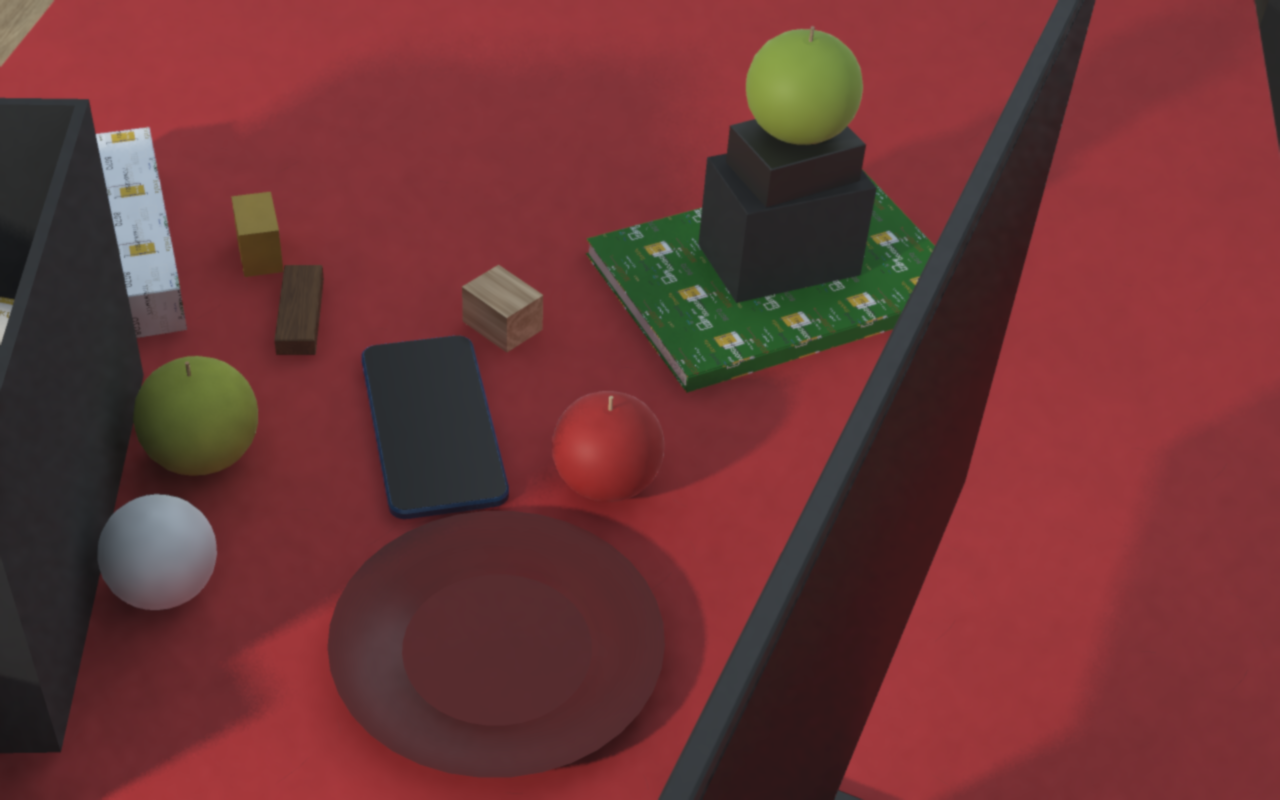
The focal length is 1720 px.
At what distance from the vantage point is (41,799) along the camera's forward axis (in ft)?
3.009

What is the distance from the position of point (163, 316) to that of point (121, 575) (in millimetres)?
256

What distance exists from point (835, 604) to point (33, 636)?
0.490 metres

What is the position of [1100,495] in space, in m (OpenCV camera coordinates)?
(0.300, 0.062, 1.122)

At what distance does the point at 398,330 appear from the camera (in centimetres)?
119.9

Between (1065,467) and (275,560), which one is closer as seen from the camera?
(275,560)

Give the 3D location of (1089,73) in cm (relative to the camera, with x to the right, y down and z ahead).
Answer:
(38.7, -28.1, 148.4)

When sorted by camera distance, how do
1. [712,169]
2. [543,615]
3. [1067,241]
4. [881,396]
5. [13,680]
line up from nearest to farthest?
[881,396]
[13,680]
[543,615]
[712,169]
[1067,241]

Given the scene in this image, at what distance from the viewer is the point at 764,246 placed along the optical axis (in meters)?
1.188

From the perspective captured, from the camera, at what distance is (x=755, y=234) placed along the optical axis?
1177 mm

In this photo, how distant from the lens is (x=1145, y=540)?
3.593 ft

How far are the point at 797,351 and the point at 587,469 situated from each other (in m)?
0.214

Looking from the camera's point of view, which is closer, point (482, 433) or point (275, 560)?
point (275, 560)

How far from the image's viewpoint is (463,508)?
1.077 meters

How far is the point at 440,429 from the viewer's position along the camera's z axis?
1120 mm

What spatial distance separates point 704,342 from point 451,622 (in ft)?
0.945

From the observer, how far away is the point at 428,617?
1.014m
